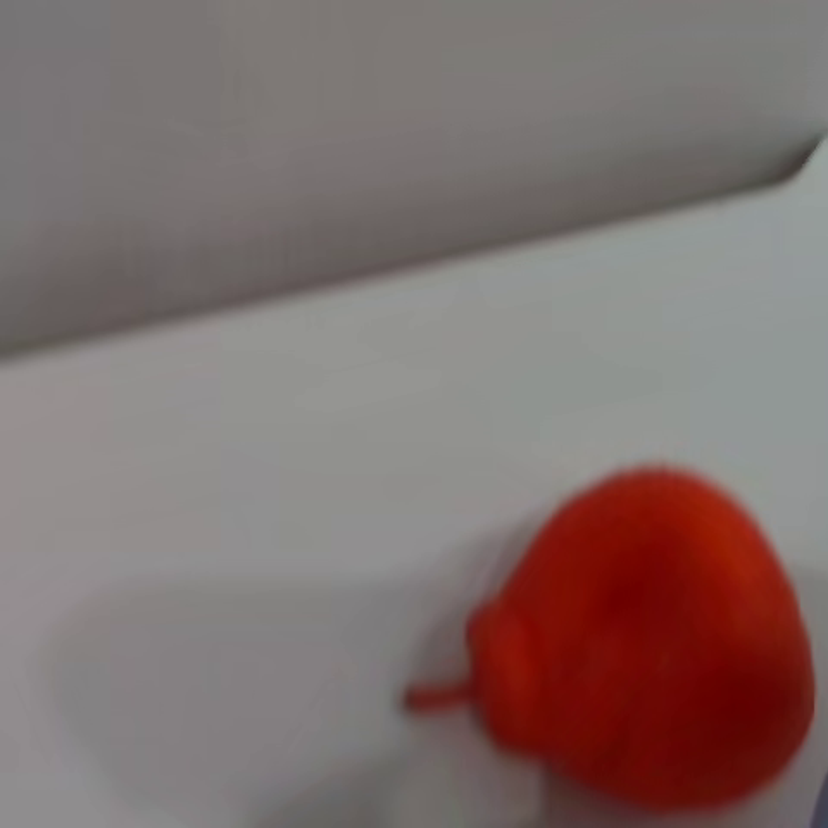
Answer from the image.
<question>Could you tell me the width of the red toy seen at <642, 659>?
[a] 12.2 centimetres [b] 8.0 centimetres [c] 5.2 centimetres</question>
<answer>b</answer>
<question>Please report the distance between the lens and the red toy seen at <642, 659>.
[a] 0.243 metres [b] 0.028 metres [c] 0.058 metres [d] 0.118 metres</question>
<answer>a</answer>
